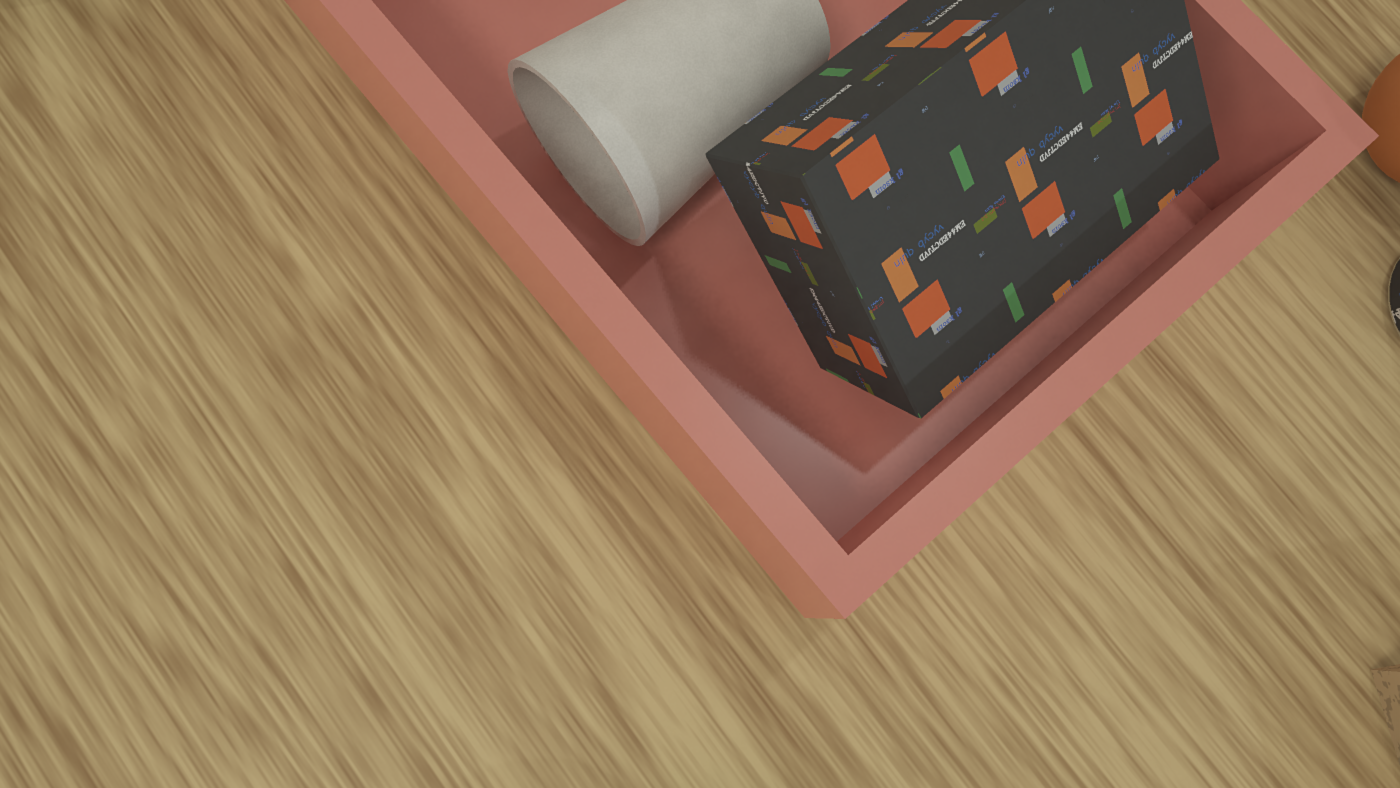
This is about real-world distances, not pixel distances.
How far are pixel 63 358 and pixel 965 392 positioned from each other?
353 millimetres

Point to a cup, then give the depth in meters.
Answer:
(660, 96), 0.335 meters

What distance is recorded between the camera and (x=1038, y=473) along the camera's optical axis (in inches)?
15.52

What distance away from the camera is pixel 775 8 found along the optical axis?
35.2cm

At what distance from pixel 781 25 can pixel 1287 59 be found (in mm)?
184

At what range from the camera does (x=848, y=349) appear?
35.4 centimetres

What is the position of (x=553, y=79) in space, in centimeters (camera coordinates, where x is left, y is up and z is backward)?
(4.9, 10.5, -32.9)

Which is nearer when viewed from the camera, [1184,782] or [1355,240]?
[1184,782]

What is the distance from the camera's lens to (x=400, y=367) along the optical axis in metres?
0.387

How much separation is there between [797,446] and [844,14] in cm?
19.3

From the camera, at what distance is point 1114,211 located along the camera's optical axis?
0.355 metres

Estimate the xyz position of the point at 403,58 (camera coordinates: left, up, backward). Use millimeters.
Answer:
(101, 114, -334)

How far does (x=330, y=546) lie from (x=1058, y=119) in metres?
0.302

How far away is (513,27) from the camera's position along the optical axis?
419 mm

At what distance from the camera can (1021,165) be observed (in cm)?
32.8

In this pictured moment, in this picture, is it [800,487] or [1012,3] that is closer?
[1012,3]

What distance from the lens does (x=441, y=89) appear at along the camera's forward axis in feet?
1.092

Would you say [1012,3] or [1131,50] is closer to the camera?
[1012,3]
